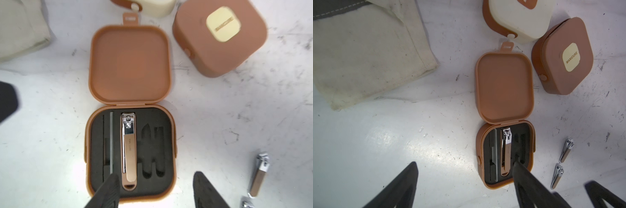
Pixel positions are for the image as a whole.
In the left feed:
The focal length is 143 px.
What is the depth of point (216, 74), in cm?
19.0
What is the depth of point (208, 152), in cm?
19.6
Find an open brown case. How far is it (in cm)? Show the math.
Position in the image: (130, 63)
Endpoints: (130, 13), (130, 200)
Span in pixels = 200 - 13 = 187 px
Actual span: about 23.3 cm
Distance from the camera = focal length * actual span / span in pixels = 143 * 23.3 / 187 = 17.8 cm
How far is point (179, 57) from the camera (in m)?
0.209
